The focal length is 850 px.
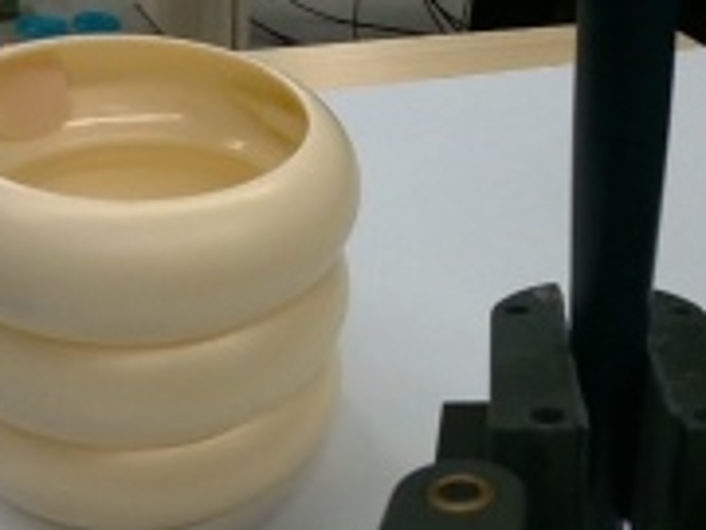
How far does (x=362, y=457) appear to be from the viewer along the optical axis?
0.846 feet

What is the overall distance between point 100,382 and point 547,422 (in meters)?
0.137

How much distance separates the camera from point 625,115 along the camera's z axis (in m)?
0.075

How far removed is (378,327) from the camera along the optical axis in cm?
30.7

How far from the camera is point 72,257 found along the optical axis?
0.177 metres

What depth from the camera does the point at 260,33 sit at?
207.9 centimetres

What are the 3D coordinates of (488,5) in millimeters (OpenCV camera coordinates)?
(244, -462, 1518)

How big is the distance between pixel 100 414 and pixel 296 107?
88 millimetres

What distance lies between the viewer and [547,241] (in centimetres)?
36.3

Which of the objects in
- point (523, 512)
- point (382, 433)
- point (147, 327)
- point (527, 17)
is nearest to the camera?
point (523, 512)

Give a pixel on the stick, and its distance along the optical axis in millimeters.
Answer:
(625,119), 75 millimeters

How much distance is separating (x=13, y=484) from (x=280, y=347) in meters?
0.072

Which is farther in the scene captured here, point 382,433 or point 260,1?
point 260,1

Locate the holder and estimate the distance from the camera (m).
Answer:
(119, 280), 0.178 m

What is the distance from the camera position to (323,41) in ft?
6.878

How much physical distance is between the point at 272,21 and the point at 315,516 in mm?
2007

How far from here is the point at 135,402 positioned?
0.196m

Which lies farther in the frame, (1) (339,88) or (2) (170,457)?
(1) (339,88)

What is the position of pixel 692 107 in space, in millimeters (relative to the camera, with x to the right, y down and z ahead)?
(206, -97, 496)
